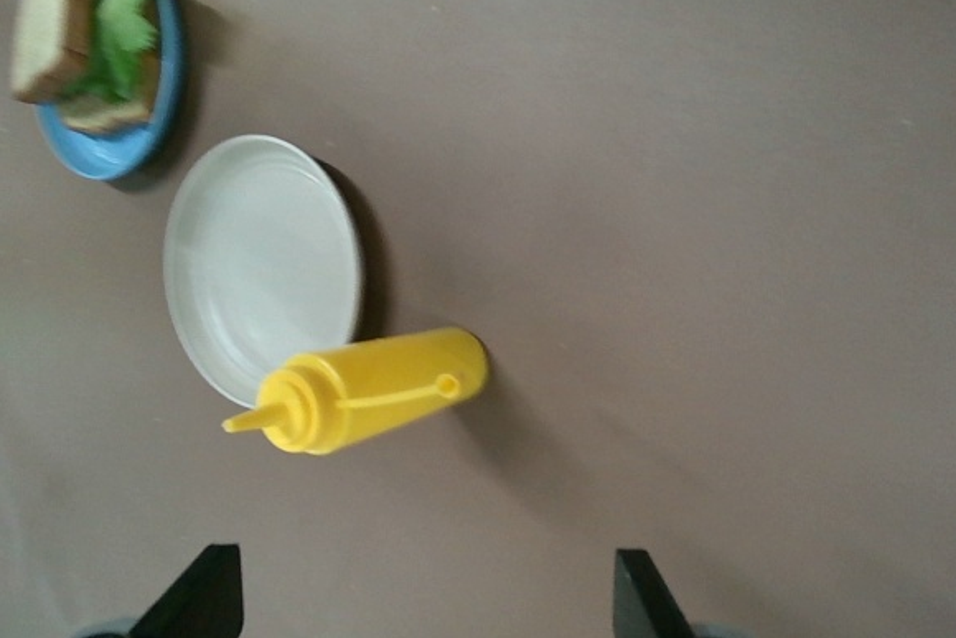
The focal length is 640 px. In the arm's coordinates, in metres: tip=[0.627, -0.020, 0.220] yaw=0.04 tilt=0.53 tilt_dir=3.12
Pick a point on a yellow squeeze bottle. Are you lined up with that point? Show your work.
Yellow squeeze bottle: pixel (337, 398)
Where the gripper would land: (651, 408)
Error right in the image ≈ -0.104 m
Error up in the image ≈ 0.021 m
Image right, in the arm's axes = (cos(yaw), sin(yaw)) = (cos(0.04), sin(0.04)) = (0.999, 0.040)
Image up, in the arm's axes = (-sin(yaw), cos(yaw)) = (-0.040, 0.999)
Move = error right · image right + error up · image up = -0.104 · (0.999, 0.040) + 0.021 · (-0.040, 0.999) = (-0.105, 0.017) m
Goal = tip + move = (0.627, -0.020) + (-0.105, 0.017) = (0.522, -0.003) m
Length of the move = √((-0.105)² + 0.017²) = 0.106 m
Lined up (within 0.02 m)? 0.106 ≥ 0.02, so no
